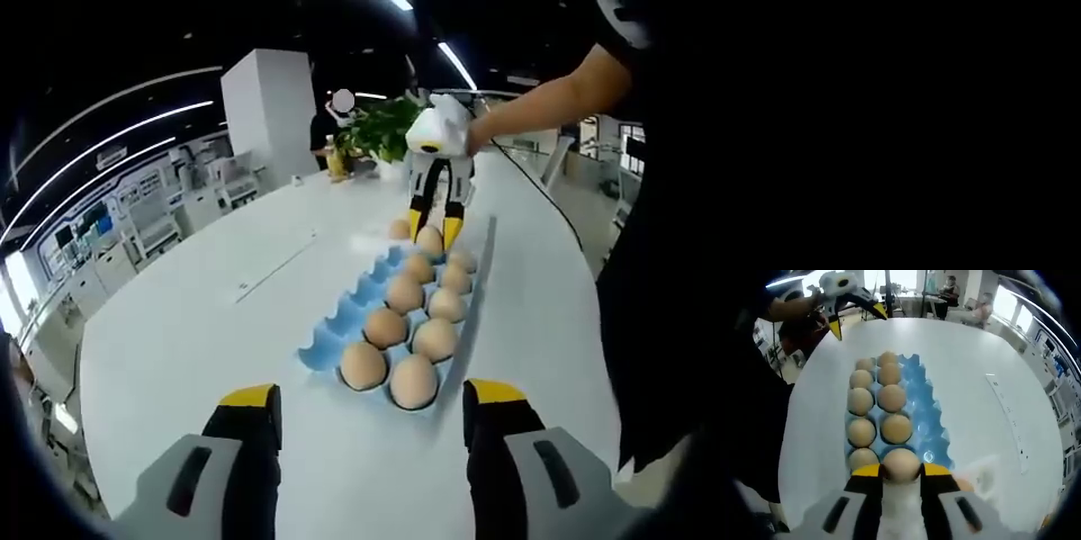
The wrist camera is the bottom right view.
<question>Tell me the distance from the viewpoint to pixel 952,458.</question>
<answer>16.2 centimetres</answer>
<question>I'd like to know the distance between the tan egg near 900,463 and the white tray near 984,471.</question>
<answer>16.1 centimetres</answer>
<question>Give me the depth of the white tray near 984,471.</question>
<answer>14.6 centimetres</answer>
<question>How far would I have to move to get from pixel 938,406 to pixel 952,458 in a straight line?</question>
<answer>8.5 centimetres</answer>
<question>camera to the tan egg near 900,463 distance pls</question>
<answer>9.9 centimetres</answer>
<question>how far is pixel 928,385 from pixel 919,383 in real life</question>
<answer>1.9 centimetres</answer>
